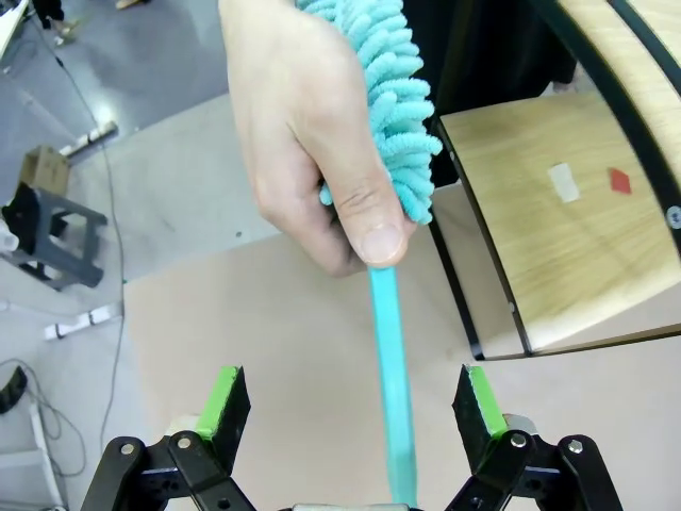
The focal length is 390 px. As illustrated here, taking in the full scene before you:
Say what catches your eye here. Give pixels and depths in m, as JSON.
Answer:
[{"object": "teal fluffy duster", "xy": [399, 106], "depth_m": 0.148}]

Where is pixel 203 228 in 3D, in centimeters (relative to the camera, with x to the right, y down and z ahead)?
(-56.3, -13.4, 144.9)

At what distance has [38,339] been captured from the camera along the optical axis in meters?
1.38

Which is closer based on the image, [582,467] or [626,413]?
[582,467]

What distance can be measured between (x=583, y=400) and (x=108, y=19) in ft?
10.55

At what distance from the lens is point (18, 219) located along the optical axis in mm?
1037

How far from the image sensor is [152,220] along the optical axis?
1482mm

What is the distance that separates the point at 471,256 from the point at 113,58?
247.1 cm

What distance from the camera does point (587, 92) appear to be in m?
0.30

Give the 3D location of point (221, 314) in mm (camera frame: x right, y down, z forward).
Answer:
(-147, 62, 437)

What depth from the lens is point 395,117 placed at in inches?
5.86

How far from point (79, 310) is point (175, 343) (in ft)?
4.48

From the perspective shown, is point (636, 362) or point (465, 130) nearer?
point (465, 130)

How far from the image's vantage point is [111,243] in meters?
1.48

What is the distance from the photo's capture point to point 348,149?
0.13 metres

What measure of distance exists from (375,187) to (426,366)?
12.33 inches

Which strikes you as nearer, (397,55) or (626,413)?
(397,55)

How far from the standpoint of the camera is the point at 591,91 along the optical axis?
298 millimetres
